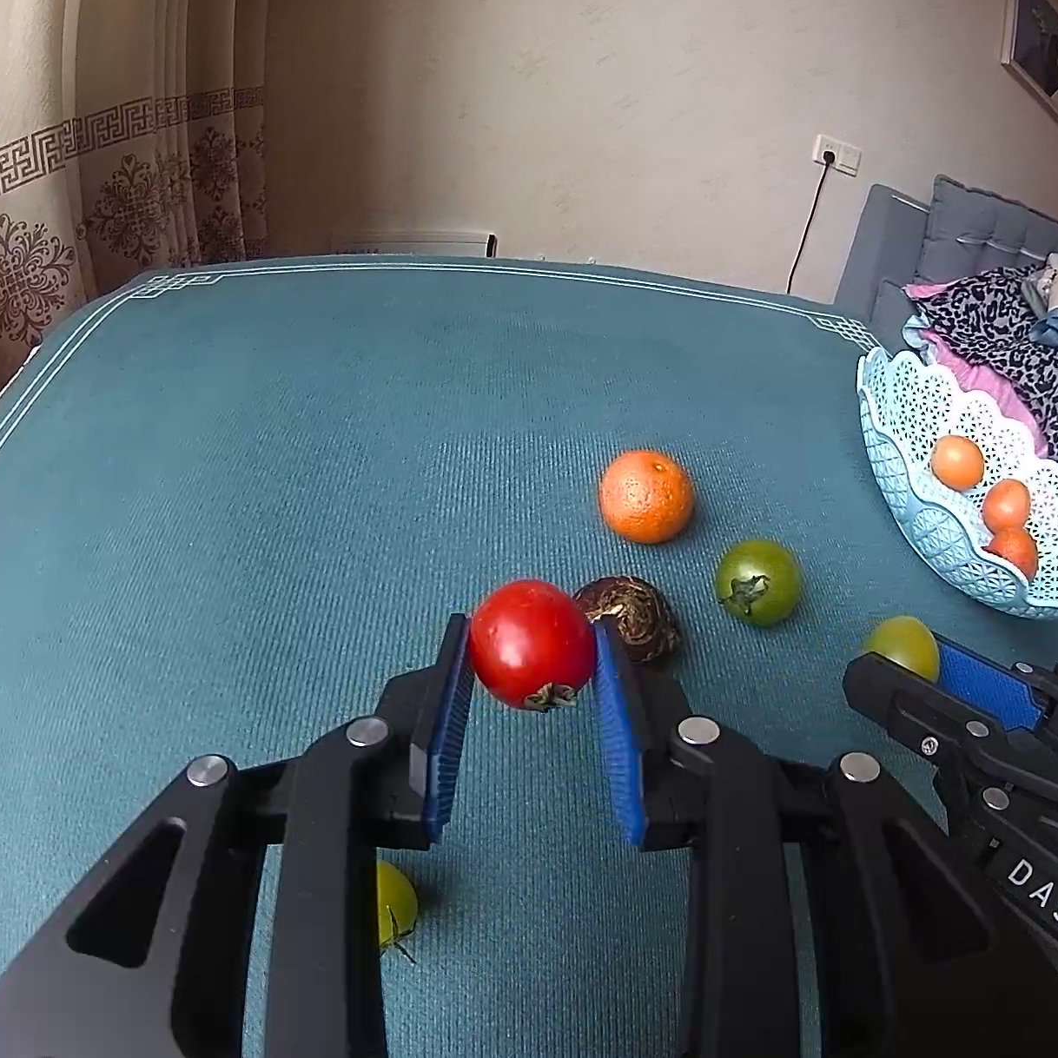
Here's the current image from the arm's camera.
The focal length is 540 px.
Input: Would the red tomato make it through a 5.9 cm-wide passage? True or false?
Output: true
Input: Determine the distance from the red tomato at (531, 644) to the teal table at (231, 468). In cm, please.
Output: About 19.0 cm, straight-line.
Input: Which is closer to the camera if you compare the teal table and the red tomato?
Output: The red tomato is in front.
